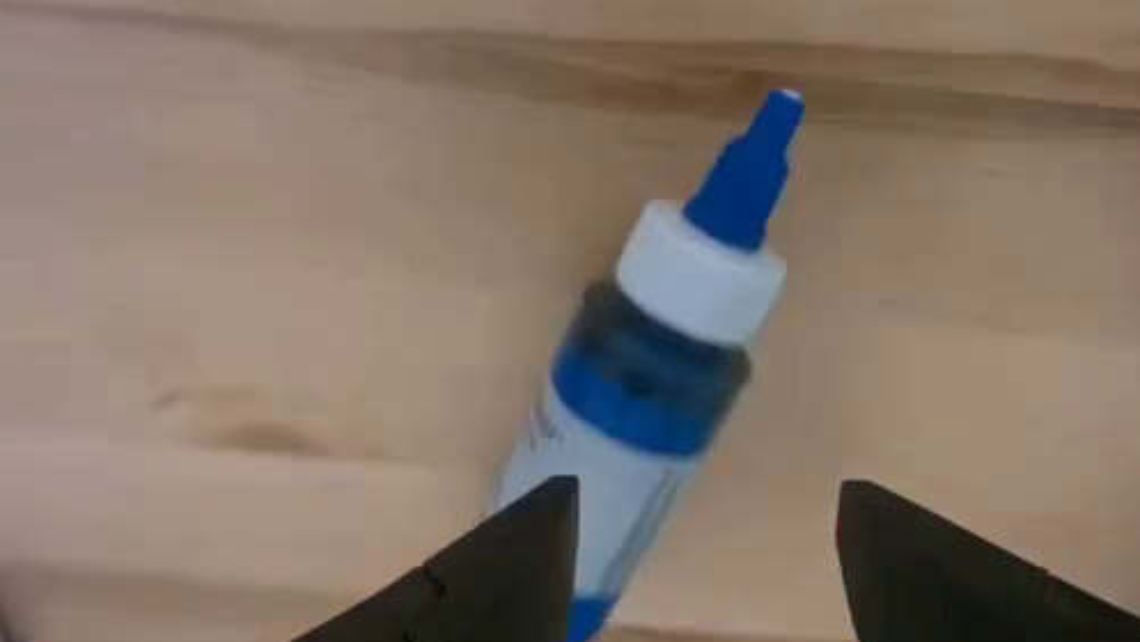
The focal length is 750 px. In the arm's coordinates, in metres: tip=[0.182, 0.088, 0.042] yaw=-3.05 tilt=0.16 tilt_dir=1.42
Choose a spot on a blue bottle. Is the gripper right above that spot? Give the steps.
Blue bottle: at (657, 386)
Going straight down, the gripper lands at: (717, 405)
Offset right in the image ≈ -0.011 m
Offset up in the image ≈ 0.005 m
Image right, in the arm's axes = (cos(yaw), sin(yaw)) = (cos(-3.05), sin(-3.05)) = (-0.996, -0.091)
Image up, in the arm's axes = (-sin(yaw), cos(yaw)) = (0.091, -0.996)
Move = offset right × image right + offset up × image up = -0.011 × (-0.996, -0.091) + 0.005 × (0.091, -0.996) = (0.011, -0.004) m
Goal = tip + move = (0.182, 0.088) + (0.011, -0.004) = (0.193, 0.084) m
Distance to move = √(0.011² + (-0.004)²) = 0.012 m
Lined up (within 0.02 m)? 0.012 < 0.02, so yes
